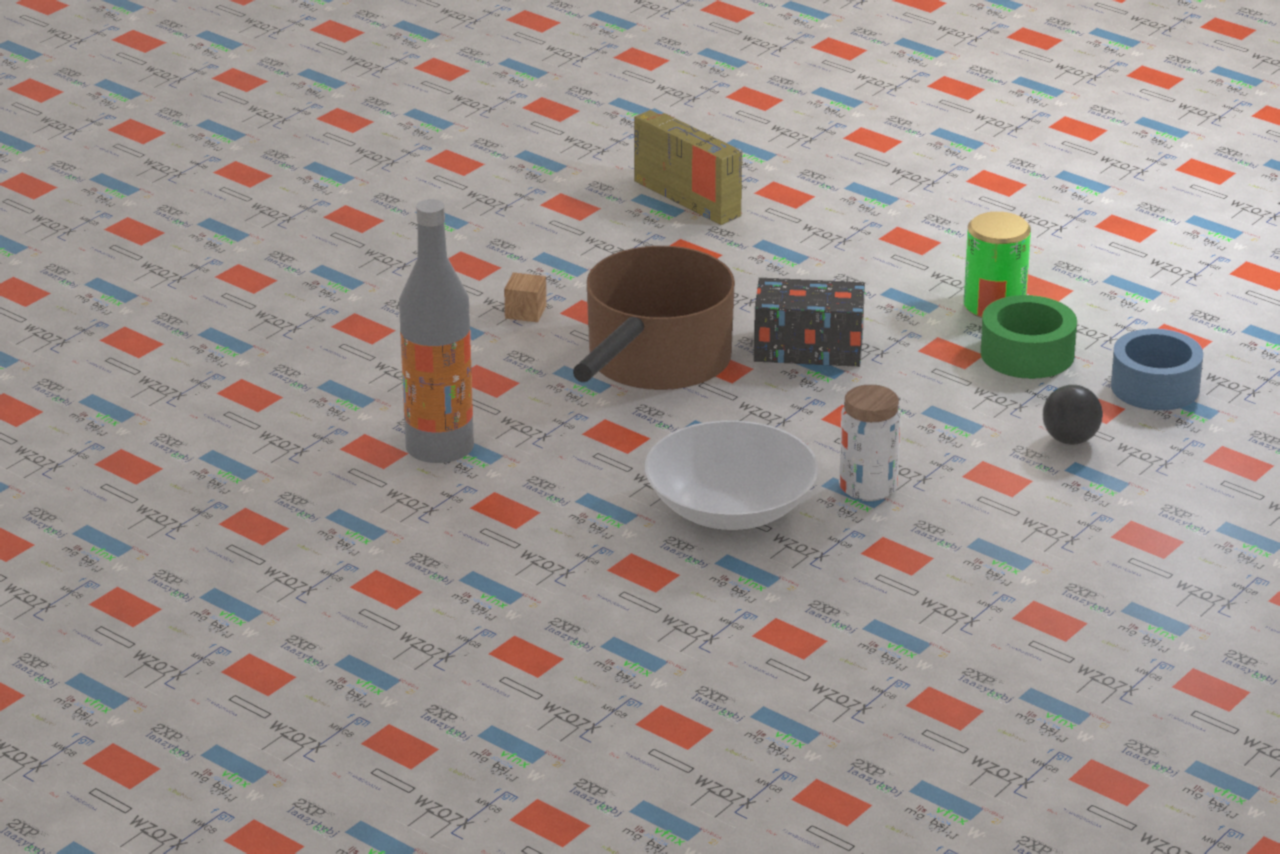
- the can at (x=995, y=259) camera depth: 4.01 m
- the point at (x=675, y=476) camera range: 3.74 m
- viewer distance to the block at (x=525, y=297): 4.04 m
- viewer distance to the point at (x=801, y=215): 4.28 m
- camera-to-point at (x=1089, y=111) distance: 4.52 m
